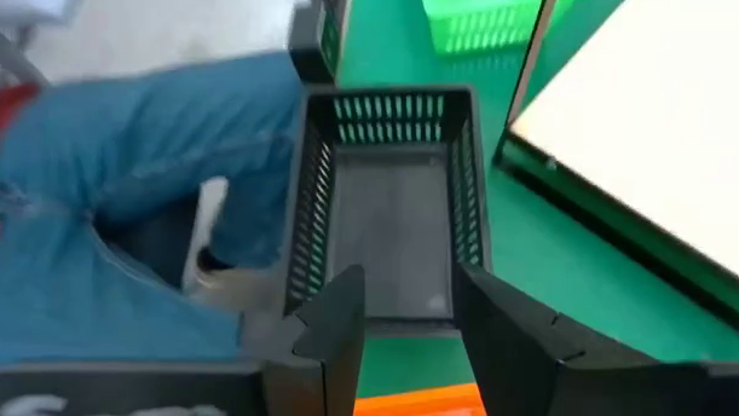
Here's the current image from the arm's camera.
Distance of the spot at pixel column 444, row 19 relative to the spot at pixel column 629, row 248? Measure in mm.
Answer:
196
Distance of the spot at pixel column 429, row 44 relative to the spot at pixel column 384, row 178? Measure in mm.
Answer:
130
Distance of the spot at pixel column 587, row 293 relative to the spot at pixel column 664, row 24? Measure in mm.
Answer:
194
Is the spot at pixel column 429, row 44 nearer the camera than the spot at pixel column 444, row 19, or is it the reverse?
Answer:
spot at pixel column 444, row 19
